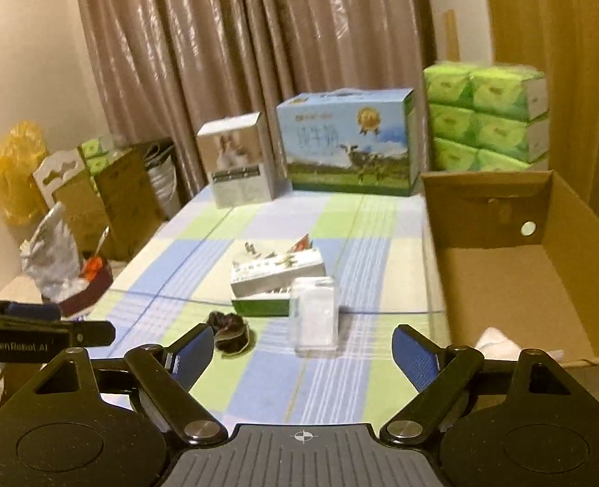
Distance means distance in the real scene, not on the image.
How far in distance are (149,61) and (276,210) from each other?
1.379m

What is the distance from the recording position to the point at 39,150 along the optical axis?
4.066 ft

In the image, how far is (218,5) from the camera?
1.292m

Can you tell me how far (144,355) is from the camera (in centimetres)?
8.5

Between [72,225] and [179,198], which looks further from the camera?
[179,198]

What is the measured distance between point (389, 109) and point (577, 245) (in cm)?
40.1

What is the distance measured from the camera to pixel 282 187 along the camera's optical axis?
81.3cm

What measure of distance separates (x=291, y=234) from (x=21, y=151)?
1417 millimetres

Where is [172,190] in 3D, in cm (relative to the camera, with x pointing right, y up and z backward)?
(-64.6, 26.9, -166.4)

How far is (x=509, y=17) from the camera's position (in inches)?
20.26

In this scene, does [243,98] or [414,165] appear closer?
[414,165]

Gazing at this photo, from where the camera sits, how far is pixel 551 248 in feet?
1.390

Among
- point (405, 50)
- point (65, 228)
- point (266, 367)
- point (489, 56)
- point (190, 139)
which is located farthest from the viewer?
point (190, 139)

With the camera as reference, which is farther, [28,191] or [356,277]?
[28,191]

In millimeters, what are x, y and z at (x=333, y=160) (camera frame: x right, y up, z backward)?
(71, 173, -704)

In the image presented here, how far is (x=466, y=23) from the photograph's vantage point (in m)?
0.710

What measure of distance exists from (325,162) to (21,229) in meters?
1.524

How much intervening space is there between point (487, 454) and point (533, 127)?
645 millimetres

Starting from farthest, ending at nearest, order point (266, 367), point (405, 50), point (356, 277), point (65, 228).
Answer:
1. point (405, 50)
2. point (65, 228)
3. point (356, 277)
4. point (266, 367)

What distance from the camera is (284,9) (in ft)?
4.221

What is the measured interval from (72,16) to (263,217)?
6.470 feet

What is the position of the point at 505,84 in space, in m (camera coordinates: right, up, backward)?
(0.362, 0.281, -0.486)

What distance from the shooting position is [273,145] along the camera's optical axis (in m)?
0.811
